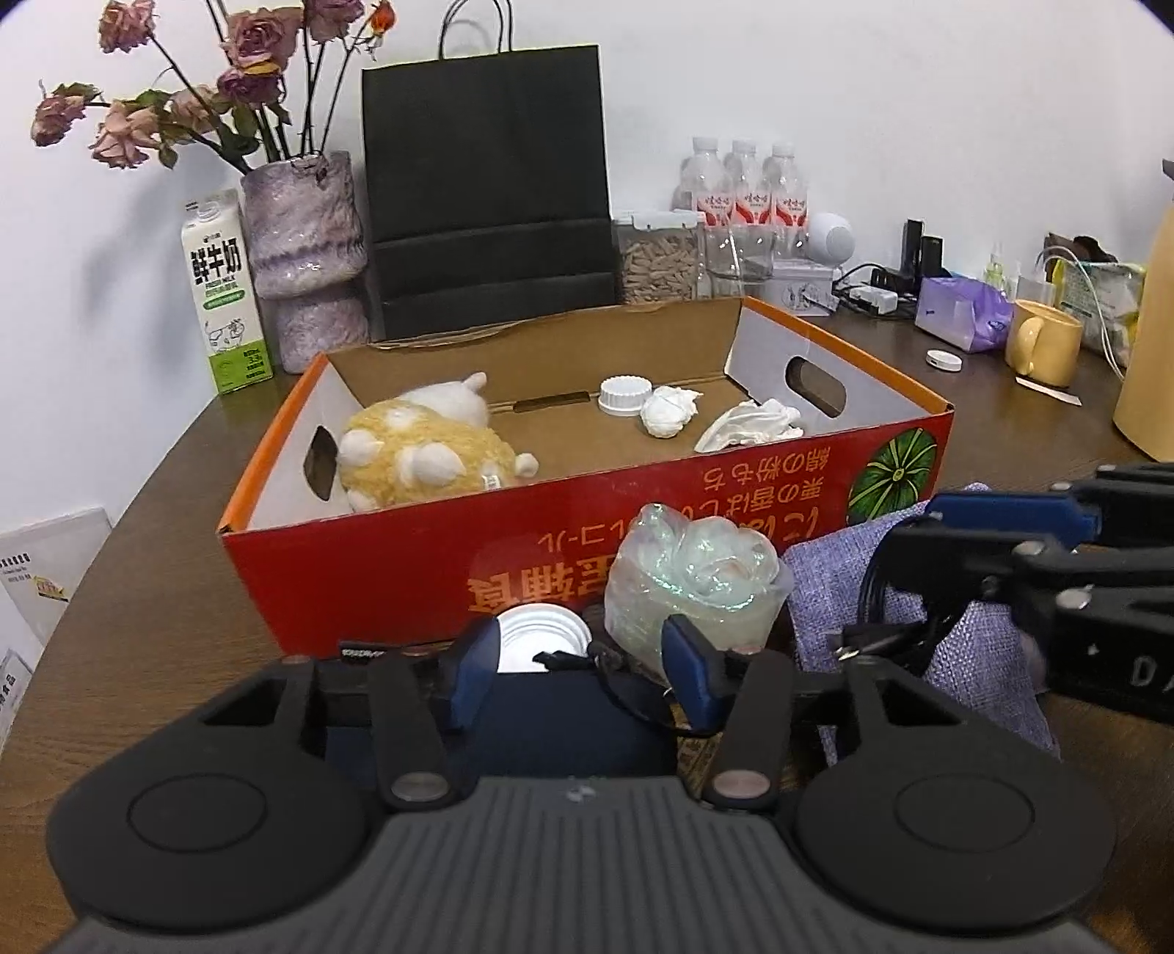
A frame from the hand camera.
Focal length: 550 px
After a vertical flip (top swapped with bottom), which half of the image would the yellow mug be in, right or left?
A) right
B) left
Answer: A) right
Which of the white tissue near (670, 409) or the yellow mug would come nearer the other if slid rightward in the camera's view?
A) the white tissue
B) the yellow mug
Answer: A) the white tissue
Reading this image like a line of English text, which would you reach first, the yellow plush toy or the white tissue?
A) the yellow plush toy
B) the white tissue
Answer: A) the yellow plush toy
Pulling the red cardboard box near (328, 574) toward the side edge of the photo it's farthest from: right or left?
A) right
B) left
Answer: A) right
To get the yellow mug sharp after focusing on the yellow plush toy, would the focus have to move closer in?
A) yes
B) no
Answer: B) no
